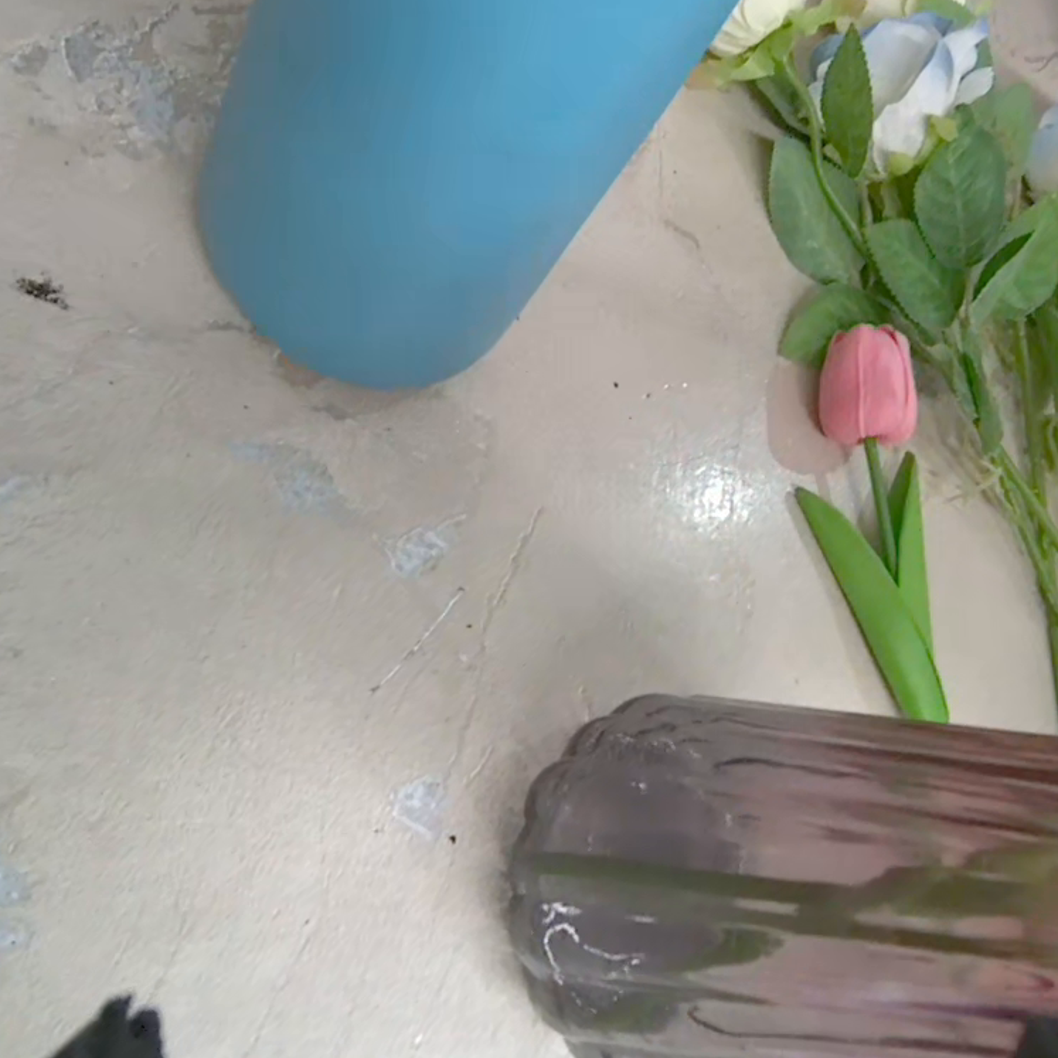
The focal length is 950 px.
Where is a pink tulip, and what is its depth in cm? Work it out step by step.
Pixel: (864, 384)
Opposite edges: (864, 440), (871, 326)
Size in pixels = √((871 - 864)² + (440 - 326)²) = 114 px
Physical size ≈ 4.0 cm
Distance from the camera = focal length · physical size / size in pixels = 950 · 4.0 / 114 = 33.3 cm
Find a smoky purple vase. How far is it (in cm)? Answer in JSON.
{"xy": [977, 922], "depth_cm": 15.4}
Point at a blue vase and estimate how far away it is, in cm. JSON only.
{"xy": [461, 37], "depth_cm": 16.8}
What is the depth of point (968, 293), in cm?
39.4
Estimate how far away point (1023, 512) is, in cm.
41.0
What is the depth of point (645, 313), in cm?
34.6
